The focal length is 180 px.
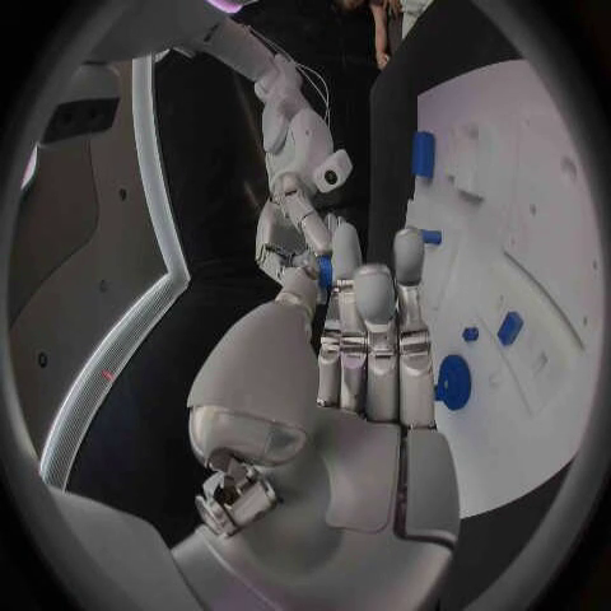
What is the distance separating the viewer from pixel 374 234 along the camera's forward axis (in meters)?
0.64

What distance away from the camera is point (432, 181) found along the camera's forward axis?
0.679 feet

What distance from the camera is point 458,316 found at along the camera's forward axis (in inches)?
7.01

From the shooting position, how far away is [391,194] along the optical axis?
410mm

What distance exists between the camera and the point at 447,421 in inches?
7.17

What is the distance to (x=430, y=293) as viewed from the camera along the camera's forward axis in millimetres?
250

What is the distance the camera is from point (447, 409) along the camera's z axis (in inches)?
7.35

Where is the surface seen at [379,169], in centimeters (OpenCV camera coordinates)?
(24.1, -36.6, 46.7)

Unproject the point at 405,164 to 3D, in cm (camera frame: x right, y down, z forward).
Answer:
(22.1, -25.9, 29.6)

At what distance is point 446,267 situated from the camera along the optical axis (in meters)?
0.20

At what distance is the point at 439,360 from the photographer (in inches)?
8.96

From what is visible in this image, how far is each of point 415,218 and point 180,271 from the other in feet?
5.44

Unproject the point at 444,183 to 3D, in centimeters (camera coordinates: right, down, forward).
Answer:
(20.2, -14.6, 17.6)

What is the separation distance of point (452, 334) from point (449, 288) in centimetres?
5.4
